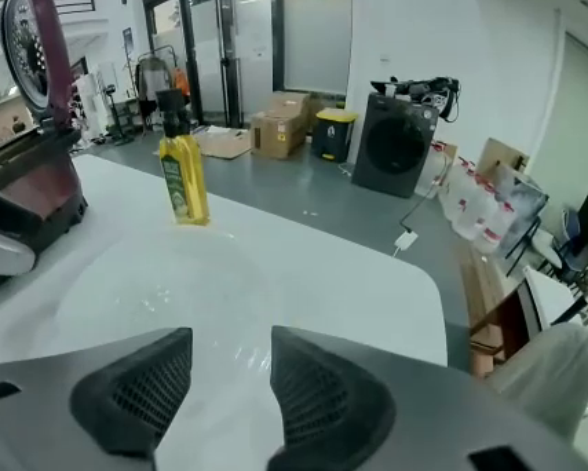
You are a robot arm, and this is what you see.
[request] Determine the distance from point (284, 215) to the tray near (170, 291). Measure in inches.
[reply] Approximately 56.7 in.
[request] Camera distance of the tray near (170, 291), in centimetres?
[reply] Looks like 21.2 cm.
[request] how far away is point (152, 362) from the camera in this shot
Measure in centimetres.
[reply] It's roughly 5.9 cm from the lens.
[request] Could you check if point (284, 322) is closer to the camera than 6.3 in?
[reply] nope
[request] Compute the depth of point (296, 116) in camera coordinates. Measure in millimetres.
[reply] About 2186 mm from the camera.
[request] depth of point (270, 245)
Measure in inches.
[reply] Close to 11.7 in.
